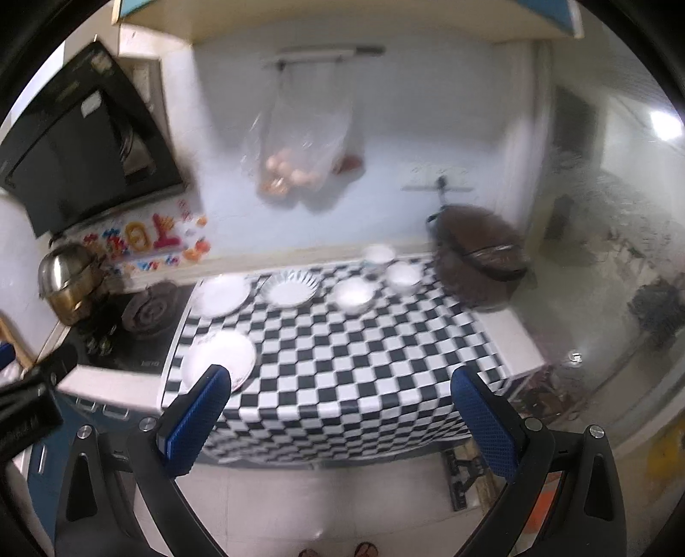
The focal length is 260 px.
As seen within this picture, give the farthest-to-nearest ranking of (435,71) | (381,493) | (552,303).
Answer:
(381,493)
(552,303)
(435,71)

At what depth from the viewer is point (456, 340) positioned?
0.655 m

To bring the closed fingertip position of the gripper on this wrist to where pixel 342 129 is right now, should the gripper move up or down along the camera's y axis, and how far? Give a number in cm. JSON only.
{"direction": "up", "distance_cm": 47.0}

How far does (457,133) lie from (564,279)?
0.568m

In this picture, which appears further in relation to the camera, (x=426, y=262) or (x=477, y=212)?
(x=426, y=262)

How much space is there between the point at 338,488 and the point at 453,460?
532 mm

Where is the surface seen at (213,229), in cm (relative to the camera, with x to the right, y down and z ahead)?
(-46.3, -21.2, 83.4)

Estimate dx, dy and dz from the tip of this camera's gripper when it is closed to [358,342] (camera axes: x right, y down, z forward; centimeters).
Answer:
(3.1, 9.7, 54.1)

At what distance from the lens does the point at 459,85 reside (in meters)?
0.589

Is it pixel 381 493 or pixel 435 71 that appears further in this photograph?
pixel 381 493

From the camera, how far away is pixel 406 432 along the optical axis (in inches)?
25.10

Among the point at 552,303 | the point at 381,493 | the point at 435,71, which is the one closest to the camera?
the point at 435,71

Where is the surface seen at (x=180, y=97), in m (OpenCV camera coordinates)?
(-0.495, -0.574, 0.520)

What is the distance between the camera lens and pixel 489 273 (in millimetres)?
597

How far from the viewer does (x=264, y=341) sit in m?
0.680

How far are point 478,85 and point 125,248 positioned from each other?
1424 mm

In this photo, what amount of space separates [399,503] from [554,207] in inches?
50.27

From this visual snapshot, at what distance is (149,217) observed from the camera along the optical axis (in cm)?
75.1

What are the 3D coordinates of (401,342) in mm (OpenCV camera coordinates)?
(141, 132, 666)

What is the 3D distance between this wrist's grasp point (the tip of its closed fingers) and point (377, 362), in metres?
0.515

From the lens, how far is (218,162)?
2.252 feet

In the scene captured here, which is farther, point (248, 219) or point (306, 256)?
point (306, 256)

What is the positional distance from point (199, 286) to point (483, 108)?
1150 mm

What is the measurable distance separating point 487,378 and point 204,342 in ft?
2.469

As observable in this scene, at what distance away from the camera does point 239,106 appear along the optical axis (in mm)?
587

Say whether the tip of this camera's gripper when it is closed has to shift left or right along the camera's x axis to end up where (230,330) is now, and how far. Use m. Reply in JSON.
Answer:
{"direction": "left", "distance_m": 0.324}

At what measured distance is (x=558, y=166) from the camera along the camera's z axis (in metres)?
0.527
